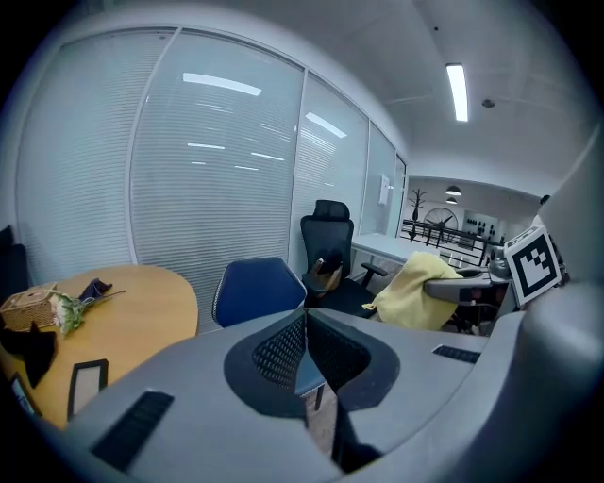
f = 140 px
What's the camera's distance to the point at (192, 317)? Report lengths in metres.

0.338 m.

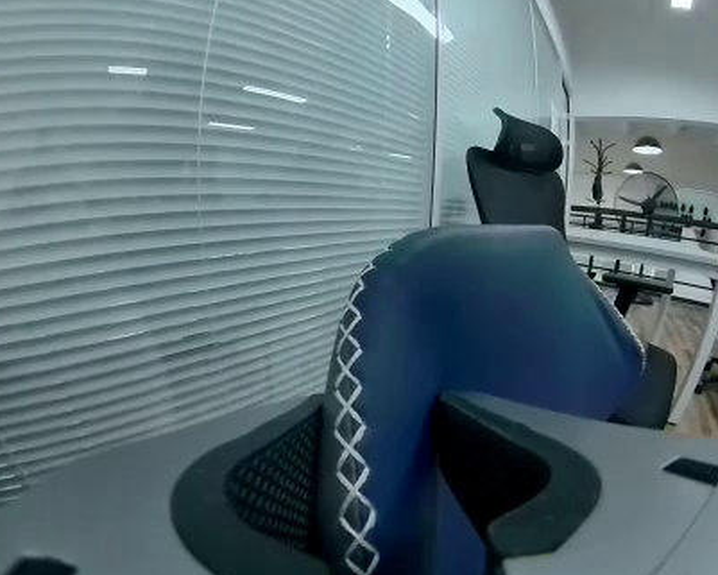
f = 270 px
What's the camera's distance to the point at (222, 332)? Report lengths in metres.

0.380 m.

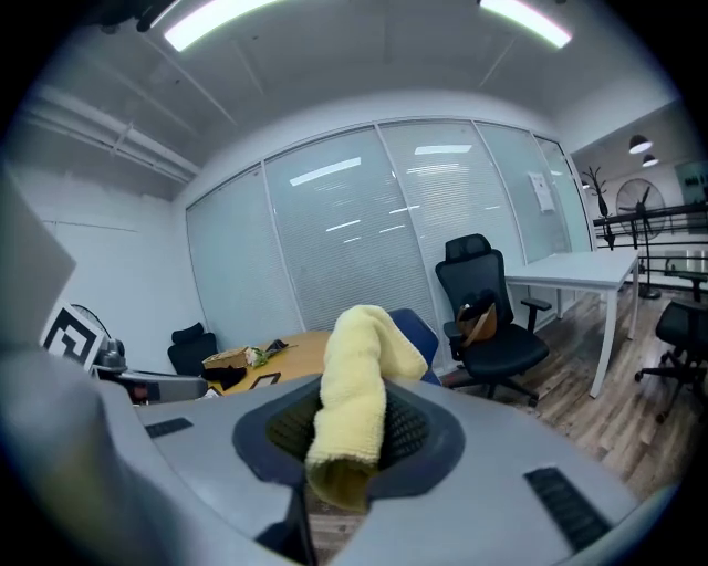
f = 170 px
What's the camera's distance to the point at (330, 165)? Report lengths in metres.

1.205 m.

